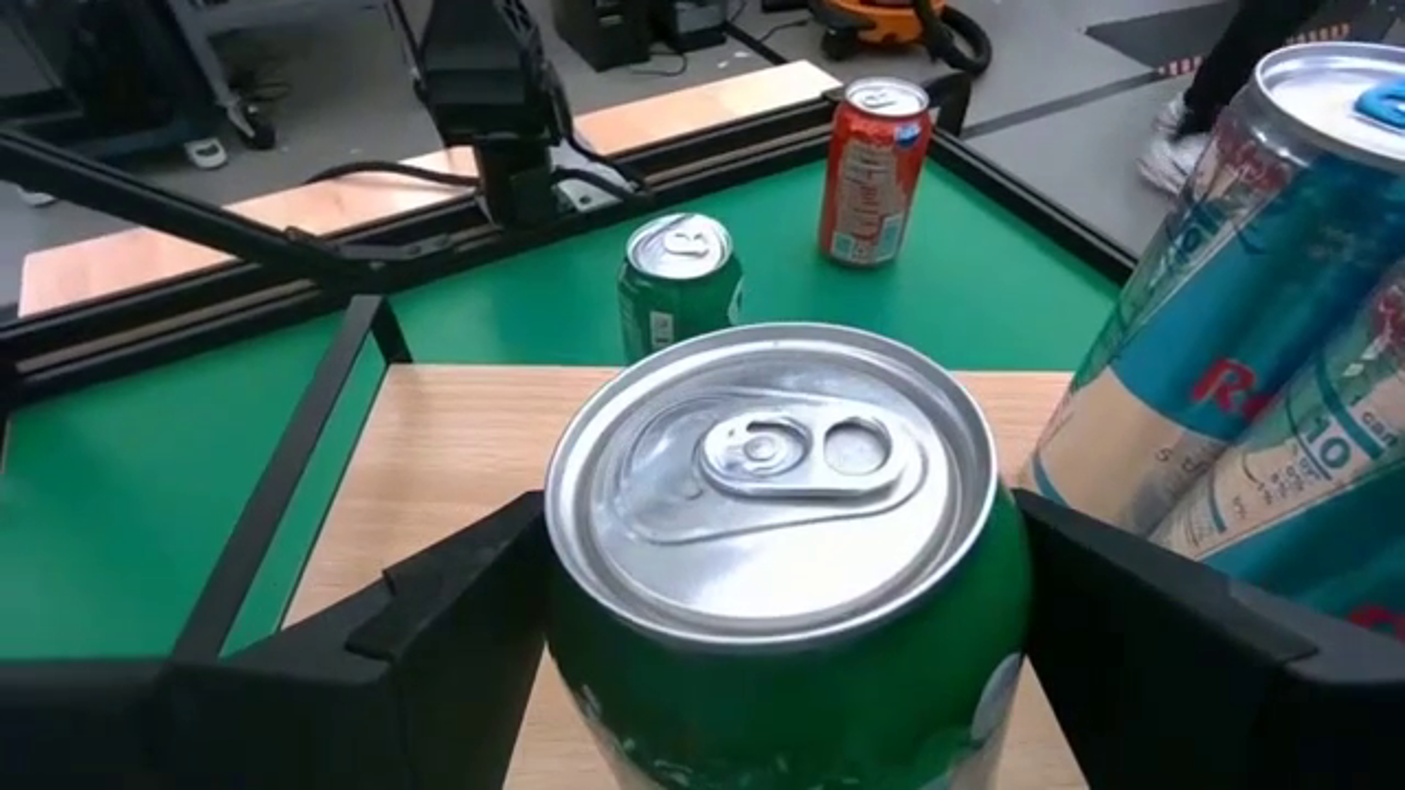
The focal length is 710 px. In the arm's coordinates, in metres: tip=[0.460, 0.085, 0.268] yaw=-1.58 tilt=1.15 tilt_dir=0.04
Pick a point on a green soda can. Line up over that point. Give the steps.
Green soda can: pixel (782, 547)
Going straight down, the gripper lands at: (773, 518)
Error right in the image ≈ 0.001 m
Error up in the image ≈ -0.019 m
Image right, in the arm's axes = (cos(yaw), sin(yaw)) = (cos(-1.58), sin(-1.58)) = (-0.009, -1.000)
Image up, in the arm's axes = (-sin(yaw), cos(yaw)) = (1.000, -0.009)
Move = error right × image right + error up × image up = 0.001 × (-0.009, -1.000) + (-0.019) × (1.000, -0.009) = (-0.019, -0.001) m
Goal = tip + move = (0.460, 0.085) + (-0.019, -0.001) = (0.441, 0.084) m
Distance to move = √((-0.019)² + (-0.001)²) = 0.019 m
Lined up before moving (within 0.02 m)? 0.019 < 0.02, so yes
